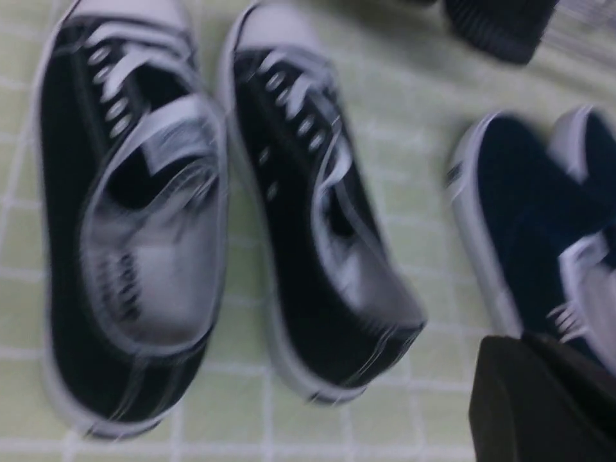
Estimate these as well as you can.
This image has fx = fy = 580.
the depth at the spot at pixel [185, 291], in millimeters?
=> 290 millimeters
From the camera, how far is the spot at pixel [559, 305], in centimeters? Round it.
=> 40 centimeters
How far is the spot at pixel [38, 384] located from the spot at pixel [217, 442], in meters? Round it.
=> 0.09 meters
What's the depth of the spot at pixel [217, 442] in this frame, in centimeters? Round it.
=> 28 centimeters
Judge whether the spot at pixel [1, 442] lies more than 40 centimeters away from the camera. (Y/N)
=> N
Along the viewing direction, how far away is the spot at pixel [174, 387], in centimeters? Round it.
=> 23 centimeters
